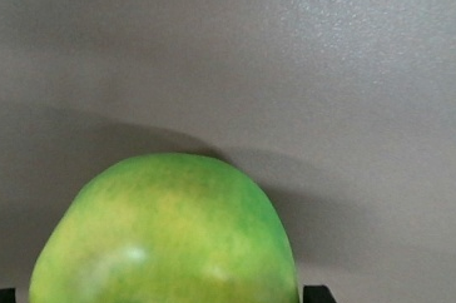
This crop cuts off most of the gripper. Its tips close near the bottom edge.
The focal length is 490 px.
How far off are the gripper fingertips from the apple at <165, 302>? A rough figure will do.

5 cm

